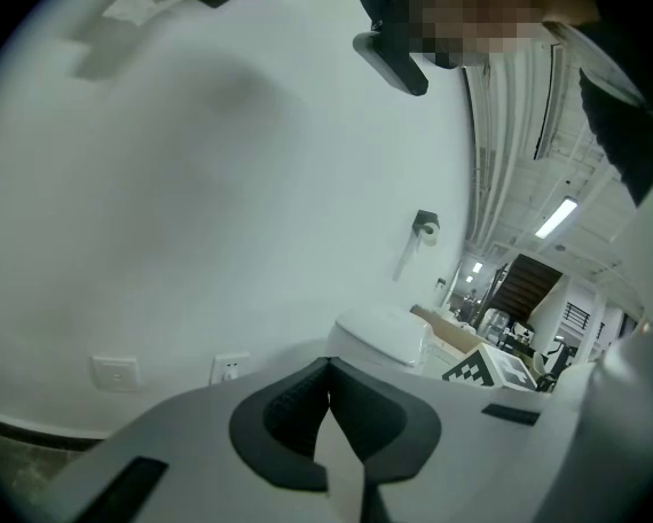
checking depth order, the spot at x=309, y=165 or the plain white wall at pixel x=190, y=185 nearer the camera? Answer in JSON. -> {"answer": "plain white wall at pixel x=190, y=185"}
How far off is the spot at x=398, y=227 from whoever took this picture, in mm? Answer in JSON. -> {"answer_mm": 694}
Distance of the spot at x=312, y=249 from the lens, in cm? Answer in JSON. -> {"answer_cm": 41.3}
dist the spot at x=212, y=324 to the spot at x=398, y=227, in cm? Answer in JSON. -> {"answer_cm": 71.1}
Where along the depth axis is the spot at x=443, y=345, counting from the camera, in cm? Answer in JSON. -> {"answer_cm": 101.0}
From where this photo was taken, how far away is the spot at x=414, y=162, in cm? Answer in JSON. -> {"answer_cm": 62.4}
